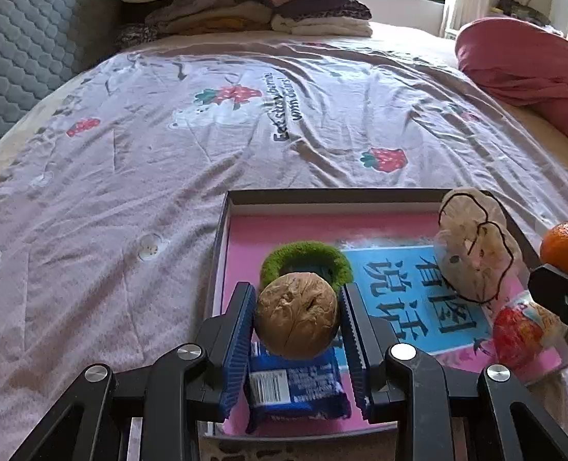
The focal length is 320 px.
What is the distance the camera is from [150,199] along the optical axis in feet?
1.068

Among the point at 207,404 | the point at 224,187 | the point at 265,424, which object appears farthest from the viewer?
the point at 224,187

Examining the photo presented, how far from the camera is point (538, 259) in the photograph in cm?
23.8

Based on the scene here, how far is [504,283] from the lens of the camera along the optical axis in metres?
0.225

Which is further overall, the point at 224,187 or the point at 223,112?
the point at 223,112

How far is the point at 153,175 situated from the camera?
35.7 cm

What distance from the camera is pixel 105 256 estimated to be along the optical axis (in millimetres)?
267

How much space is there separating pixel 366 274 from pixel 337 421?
13.1 cm

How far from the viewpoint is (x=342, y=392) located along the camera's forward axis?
17.2cm

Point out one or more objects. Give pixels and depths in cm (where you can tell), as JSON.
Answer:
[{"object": "blue snack packet", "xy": [297, 387], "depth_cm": 17.4}, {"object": "green ring", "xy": [306, 255]}, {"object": "walnut", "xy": [297, 315], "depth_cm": 10.6}, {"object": "tray", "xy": [223, 248], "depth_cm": 27.3}]

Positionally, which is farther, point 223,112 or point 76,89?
point 76,89

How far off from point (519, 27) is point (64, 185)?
41.18 inches

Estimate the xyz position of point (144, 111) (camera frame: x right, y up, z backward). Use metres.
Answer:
(-0.237, 0.196, -0.471)

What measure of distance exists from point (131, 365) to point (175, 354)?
0.536 feet

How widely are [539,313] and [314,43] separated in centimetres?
87.5

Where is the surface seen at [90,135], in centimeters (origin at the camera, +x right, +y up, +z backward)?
(-30.9, 14.4, -42.0)

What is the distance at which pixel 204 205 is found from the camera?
0.326 meters

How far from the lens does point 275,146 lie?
41.0 cm
